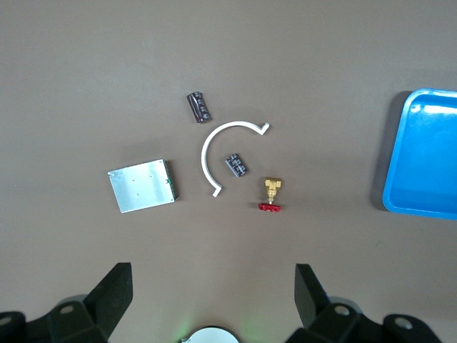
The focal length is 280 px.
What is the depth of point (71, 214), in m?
0.68
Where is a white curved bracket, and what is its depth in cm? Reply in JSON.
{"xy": [246, 124], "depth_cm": 59.1}
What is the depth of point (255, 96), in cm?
59.9
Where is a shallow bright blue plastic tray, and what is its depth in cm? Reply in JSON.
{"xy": [421, 182], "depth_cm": 61.2}
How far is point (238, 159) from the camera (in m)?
0.61
